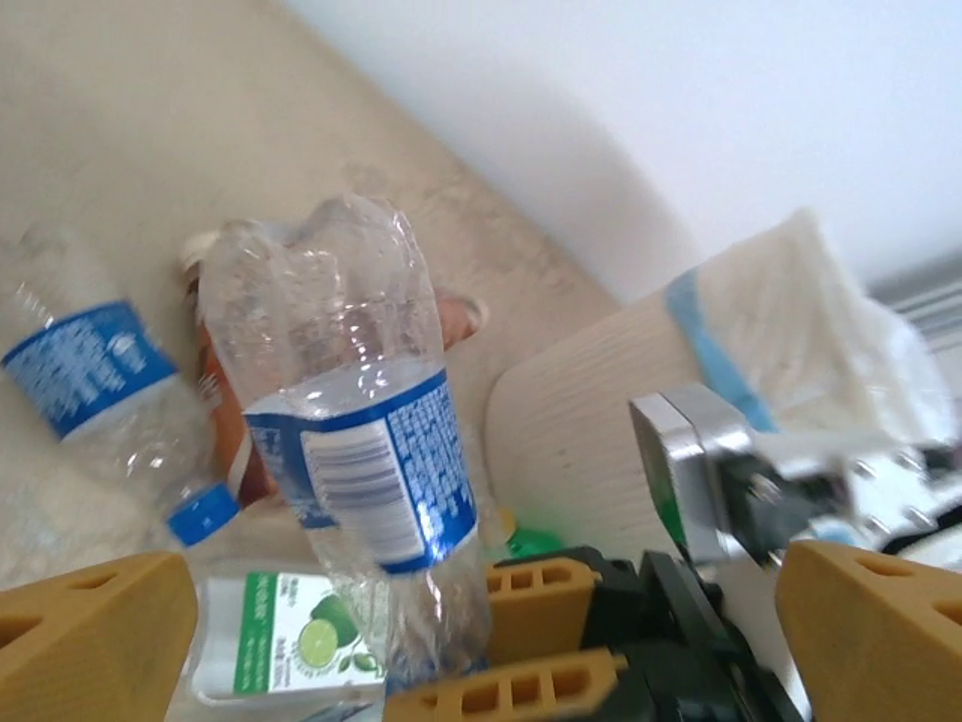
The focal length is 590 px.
Operator: Moving a pointer leftward across the image, is the lime label @ (302, 643) reached after the blue label @ (78, 367)?
A: no
B: yes
Robot: A: no
Operator: If the lime label @ (302, 643) and the blue label @ (78, 367) were both pushed rightward across the camera's view, which of the blue label @ (78, 367) or the lime label @ (302, 643) would be in the lead?
A: the lime label
B: the blue label
Robot: A: the lime label
